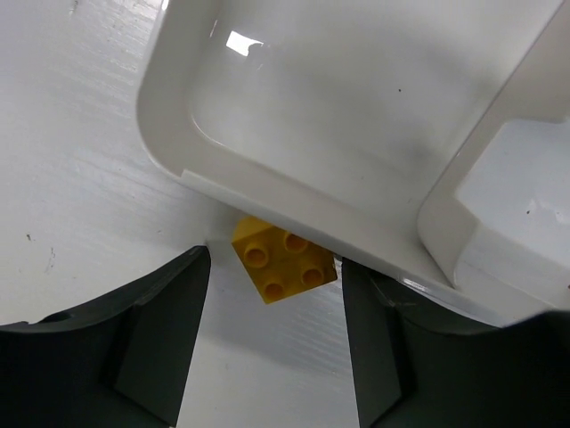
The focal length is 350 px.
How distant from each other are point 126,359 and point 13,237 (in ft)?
0.376

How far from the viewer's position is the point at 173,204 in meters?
0.145

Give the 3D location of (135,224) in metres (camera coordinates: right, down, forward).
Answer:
(-0.064, 0.003, 0.149)

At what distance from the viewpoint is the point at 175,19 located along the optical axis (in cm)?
8.7

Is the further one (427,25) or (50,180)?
(50,180)

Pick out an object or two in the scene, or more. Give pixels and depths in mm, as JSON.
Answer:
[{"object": "yellow brick", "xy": [283, 260], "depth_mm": 132}]

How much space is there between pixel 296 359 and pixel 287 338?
0.047ft

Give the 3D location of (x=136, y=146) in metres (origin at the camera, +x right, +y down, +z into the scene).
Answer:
(-0.058, -0.028, 0.136)

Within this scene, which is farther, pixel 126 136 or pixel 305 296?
pixel 305 296

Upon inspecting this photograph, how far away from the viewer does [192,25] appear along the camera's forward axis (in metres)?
0.102

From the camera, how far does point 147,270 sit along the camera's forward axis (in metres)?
0.158

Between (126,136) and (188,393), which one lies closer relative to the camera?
(126,136)

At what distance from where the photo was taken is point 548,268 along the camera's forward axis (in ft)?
0.484

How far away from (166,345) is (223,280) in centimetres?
5.6

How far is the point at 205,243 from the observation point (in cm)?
15.1

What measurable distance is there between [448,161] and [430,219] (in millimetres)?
23

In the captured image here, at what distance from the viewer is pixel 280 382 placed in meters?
0.182

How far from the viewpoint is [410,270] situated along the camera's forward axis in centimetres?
11.0
